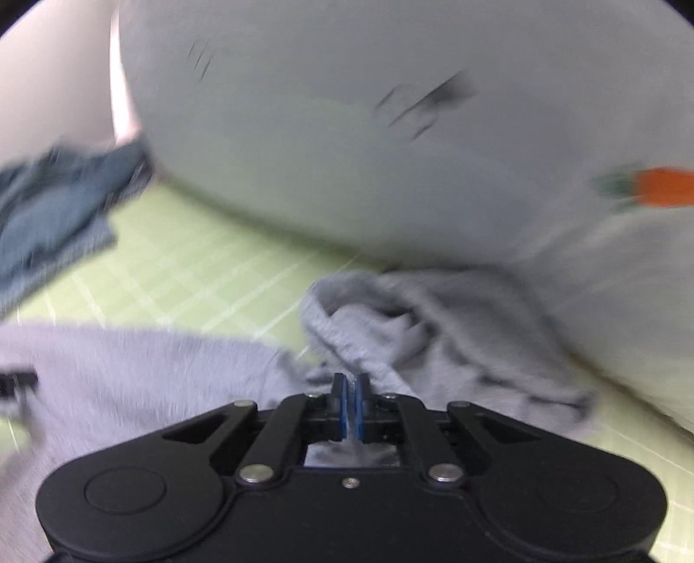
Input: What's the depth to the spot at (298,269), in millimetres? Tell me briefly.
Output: The z-distance from the camera to the spot at (298,269) is 324 millimetres.
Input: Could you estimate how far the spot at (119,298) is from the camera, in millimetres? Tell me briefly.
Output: In camera coordinates, the spot at (119,298) has a depth of 260 millimetres.
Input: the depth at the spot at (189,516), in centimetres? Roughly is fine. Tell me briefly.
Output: From the viewpoint of this photo, the spot at (189,516) is 4 centimetres away.
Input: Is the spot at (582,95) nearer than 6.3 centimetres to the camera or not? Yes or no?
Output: No
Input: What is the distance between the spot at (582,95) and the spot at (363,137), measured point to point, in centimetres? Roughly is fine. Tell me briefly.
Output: The spot at (582,95) and the spot at (363,137) are 13 centimetres apart.
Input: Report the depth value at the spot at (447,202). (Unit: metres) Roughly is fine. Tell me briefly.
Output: Along the camera's viewing axis, the spot at (447,202) is 0.19 metres out.
